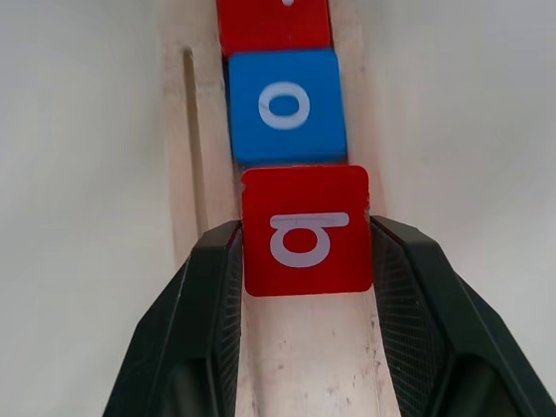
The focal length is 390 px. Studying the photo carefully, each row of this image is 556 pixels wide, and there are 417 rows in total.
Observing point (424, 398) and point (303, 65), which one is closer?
point (424, 398)

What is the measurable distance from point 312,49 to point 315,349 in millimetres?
86

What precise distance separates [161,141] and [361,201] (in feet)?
0.205

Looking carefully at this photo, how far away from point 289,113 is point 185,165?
1.32 inches

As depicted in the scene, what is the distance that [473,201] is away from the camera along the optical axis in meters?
0.116

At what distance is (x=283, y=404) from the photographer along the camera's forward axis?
0.358ft

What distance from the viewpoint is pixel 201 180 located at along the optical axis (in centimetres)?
11.3

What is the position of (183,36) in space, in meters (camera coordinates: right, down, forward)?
(-0.028, -0.052, 0.116)

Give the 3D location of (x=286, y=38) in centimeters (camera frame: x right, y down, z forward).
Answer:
(0.2, -4.9, 11.1)

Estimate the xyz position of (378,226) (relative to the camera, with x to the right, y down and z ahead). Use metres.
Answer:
(0.024, 0.004, 0.093)

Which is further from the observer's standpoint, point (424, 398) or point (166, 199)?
point (166, 199)

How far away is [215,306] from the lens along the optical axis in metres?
0.065

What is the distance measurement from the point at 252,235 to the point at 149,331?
0.127 feet

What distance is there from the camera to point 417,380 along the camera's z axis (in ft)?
0.220

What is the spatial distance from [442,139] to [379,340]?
6.2cm

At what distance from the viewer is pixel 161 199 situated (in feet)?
0.384

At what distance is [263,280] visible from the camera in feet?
0.318

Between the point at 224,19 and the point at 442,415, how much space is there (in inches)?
4.30

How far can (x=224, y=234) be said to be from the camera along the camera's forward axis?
0.088 metres

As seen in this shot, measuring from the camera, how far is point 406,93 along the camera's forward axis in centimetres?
11.6
